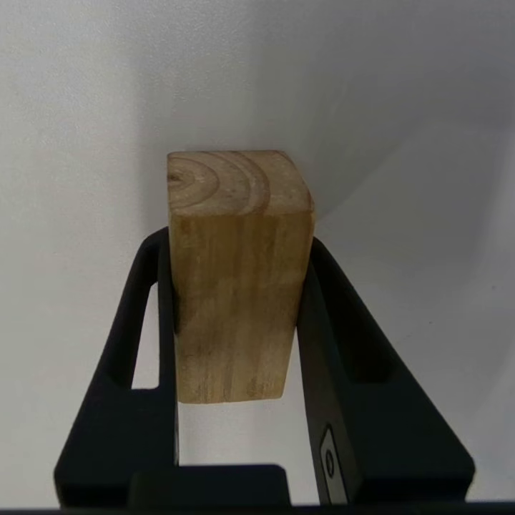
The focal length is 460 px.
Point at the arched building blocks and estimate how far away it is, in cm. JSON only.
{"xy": [237, 279], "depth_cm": 9.6}
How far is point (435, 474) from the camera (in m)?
0.061
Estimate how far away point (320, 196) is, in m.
0.119
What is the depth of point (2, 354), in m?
0.173
